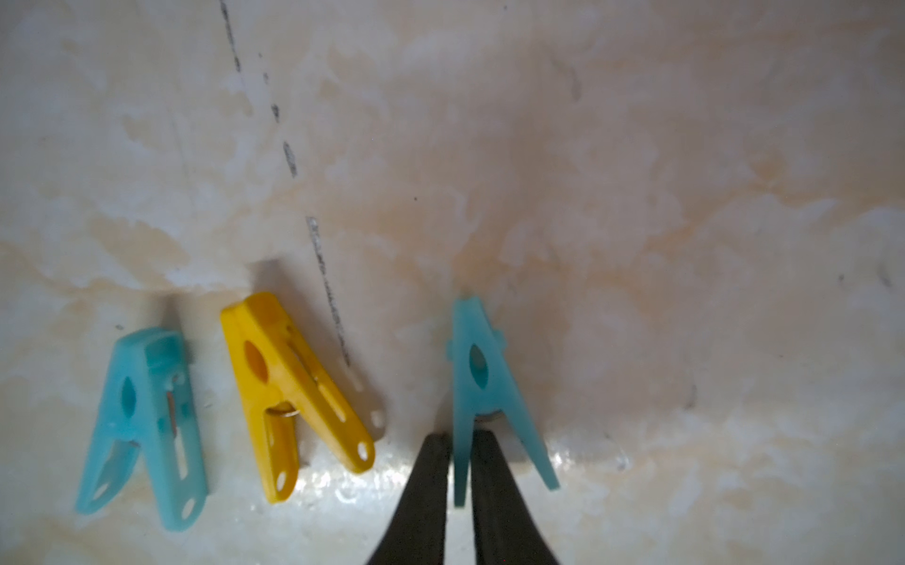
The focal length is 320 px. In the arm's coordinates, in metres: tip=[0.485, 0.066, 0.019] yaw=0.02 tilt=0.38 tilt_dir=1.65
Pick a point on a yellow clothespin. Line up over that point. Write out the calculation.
Yellow clothespin: pixel (284, 381)
Spot straight below the gripper: (455, 459)
Gap right in the image ≈ -0.046 m
Gap up in the image ≈ 0.026 m
Image right, in the arm's axes = (cos(yaw), sin(yaw)) = (cos(0.02), sin(0.02)) = (1.000, 0.020)
Image up, in the arm's axes = (-sin(yaw), cos(yaw)) = (-0.020, 1.000)
Move = gap right × image right + gap up × image up = -0.046 × (1.000, 0.020) + 0.026 × (-0.020, 1.000) = (-0.047, 0.025) m
New position = tip + move = (0.485, 0.066) + (-0.047, 0.025) = (0.438, 0.091) m
Distance to move = √((-0.047)² + 0.025²) = 0.053 m
Lined up before the move (within 0.02 m)? 0.053 ≥ 0.02, so no
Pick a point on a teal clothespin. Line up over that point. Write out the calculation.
Teal clothespin: pixel (146, 408)
Spot straight below the gripper: (455, 459)
Gap right in the image ≈ -0.087 m
Gap up in the image ≈ 0.017 m
Image right, in the arm's axes = (cos(yaw), sin(yaw)) = (cos(0.02), sin(0.02)) = (1.000, 0.020)
Image up, in the arm's axes = (-sin(yaw), cos(yaw)) = (-0.020, 1.000)
Move = gap right × image right + gap up × image up = -0.087 × (1.000, 0.020) + 0.017 × (-0.020, 1.000) = (-0.087, 0.015) m
New position = tip + move = (0.485, 0.066) + (-0.087, 0.015) = (0.398, 0.081) m
Distance to move = √((-0.087)² + 0.015²) = 0.088 m
Lined up before the move (within 0.02 m)? 0.088 ≥ 0.02, so no
